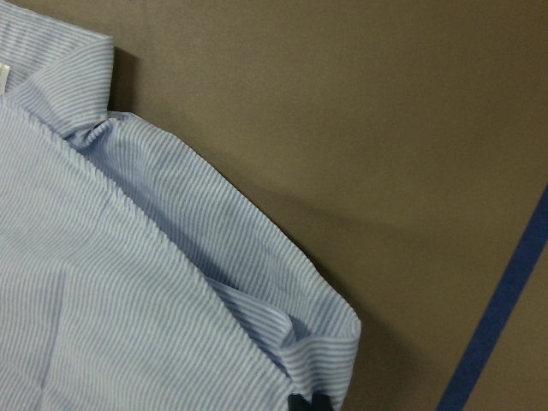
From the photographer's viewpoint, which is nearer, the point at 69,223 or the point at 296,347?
the point at 296,347

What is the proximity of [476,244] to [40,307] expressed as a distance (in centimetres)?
22.1

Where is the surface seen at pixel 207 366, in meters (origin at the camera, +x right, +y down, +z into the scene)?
(-0.029, 0.071, 0.173)

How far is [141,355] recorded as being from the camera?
0.187 m

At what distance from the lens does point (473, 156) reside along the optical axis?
0.594 ft

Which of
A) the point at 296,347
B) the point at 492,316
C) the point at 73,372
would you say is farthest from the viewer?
the point at 73,372

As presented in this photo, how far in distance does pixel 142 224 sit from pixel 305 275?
0.269 feet

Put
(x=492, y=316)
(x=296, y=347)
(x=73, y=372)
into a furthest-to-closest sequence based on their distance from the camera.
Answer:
(x=73, y=372) → (x=492, y=316) → (x=296, y=347)

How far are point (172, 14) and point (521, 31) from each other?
0.578 feet

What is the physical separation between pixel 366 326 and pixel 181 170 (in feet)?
0.401

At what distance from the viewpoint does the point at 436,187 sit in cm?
18.5

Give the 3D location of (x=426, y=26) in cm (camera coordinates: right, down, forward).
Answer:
(7.2, -8.4, 18.7)

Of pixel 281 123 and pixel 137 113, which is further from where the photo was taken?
pixel 137 113

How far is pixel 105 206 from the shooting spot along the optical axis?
20.0 centimetres

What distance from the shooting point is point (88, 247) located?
202 mm

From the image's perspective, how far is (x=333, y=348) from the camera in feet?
0.514

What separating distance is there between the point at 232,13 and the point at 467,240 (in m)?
0.166

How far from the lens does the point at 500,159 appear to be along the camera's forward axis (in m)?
0.178

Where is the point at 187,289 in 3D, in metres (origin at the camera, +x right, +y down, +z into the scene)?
(-0.039, 0.039, 0.179)

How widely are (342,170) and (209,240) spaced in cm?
7.6

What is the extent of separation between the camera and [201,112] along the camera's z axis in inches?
8.48

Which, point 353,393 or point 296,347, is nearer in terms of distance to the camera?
point 296,347

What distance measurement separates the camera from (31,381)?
214 mm
